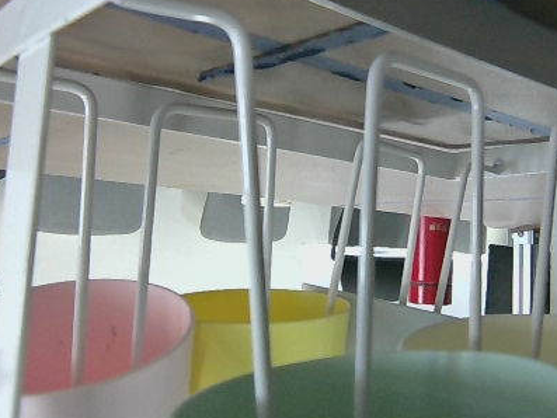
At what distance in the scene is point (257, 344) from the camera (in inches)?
5.14

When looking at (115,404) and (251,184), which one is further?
(115,404)

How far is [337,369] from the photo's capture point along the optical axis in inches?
6.40

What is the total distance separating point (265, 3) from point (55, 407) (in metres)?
0.111

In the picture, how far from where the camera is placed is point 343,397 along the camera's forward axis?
158 mm

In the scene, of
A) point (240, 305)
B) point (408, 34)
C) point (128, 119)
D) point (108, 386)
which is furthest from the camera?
point (240, 305)

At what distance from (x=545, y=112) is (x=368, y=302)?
132 mm

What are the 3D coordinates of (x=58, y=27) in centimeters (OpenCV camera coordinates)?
(-4.2, -3.5, 12.6)

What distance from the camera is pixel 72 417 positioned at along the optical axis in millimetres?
171

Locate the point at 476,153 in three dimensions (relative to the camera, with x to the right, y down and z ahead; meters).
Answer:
(0.053, -0.015, 0.170)

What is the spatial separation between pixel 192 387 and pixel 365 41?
131mm

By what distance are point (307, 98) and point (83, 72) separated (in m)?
0.075

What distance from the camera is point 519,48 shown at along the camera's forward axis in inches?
5.42

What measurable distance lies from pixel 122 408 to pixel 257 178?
85 mm

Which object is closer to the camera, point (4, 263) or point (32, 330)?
point (4, 263)

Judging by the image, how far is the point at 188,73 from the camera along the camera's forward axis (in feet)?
0.678

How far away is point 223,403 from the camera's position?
0.144 metres

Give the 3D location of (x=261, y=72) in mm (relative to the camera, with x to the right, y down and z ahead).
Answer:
(-5, -42, 201)

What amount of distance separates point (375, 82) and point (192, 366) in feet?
0.415

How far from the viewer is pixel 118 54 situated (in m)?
0.190

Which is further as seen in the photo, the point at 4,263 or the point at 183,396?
the point at 183,396

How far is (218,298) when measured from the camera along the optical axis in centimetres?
27.6

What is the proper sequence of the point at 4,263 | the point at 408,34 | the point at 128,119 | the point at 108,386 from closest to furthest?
the point at 408,34 < the point at 4,263 < the point at 108,386 < the point at 128,119
